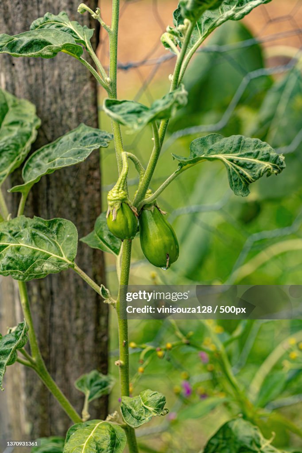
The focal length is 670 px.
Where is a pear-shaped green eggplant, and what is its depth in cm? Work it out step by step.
Location: (157, 238)
Edge pixels: (147, 208), (168, 267)
Apparent size = sqrt((168 - 147)**2 + (267 - 208)**2) = 63 px
Physical size ~ 6.1 cm
Depth = focal length * physical size / apparent size = 670 * 6.1 / 63 = 64.9 cm
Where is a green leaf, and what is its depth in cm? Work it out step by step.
Location: (236, 159)
Edge pixels: (172, 154), (284, 167)
Apparent size = sqrt((284 - 172)**2 + (167 - 154)**2) = 113 px
Physical size ~ 10.8 cm
Depth = focal length * physical size / apparent size = 670 * 10.8 / 113 = 64.0 cm
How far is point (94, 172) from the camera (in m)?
0.89
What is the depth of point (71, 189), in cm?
88.5
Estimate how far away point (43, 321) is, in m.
0.96
